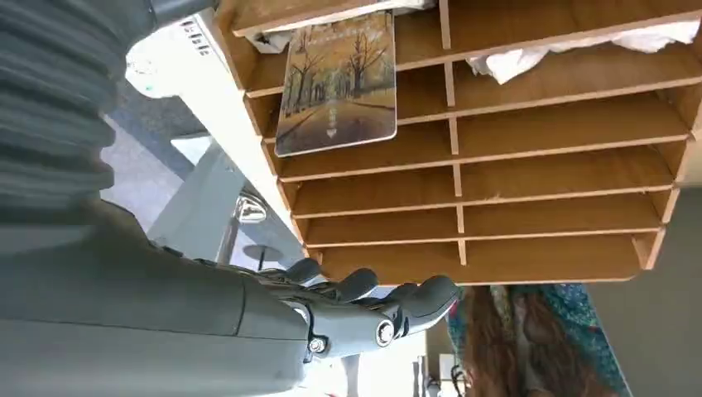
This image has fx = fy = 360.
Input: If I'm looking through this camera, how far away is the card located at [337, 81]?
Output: Around 6.3 inches.
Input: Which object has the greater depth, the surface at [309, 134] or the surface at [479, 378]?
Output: The surface at [479, 378].
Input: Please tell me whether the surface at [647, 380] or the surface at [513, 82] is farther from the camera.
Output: The surface at [647, 380].
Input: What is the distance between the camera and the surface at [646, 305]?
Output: Around 9.3 inches.
